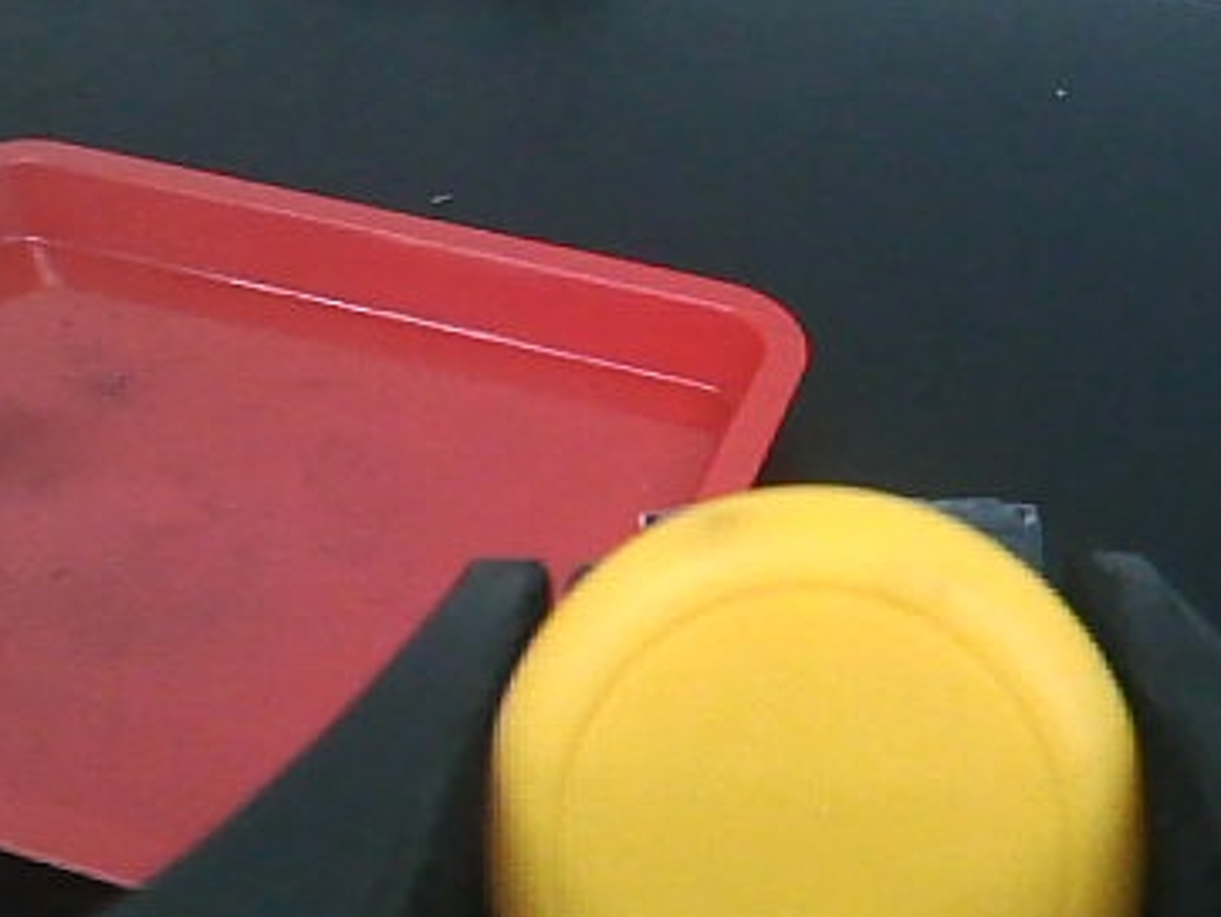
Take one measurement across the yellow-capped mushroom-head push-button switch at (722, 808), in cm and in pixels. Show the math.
Actual span ~ 3.4 cm
Opposite edges: (495, 808), (1138, 808)
Span in pixels = 1138 - 495 = 643 px
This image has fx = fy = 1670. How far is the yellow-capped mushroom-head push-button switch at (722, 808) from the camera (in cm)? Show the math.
Depth = focal length * actual span / span in pixels = 1670 * 3.4 / 643 = 8.8 cm
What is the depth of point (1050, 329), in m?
0.616
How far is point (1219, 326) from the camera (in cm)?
62.4
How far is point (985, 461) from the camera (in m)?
0.555
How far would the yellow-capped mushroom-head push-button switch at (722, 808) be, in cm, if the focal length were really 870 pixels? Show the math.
Depth = focal length * actual span / span in pixels = 870 * 3.4 / 643 = 4.6 cm
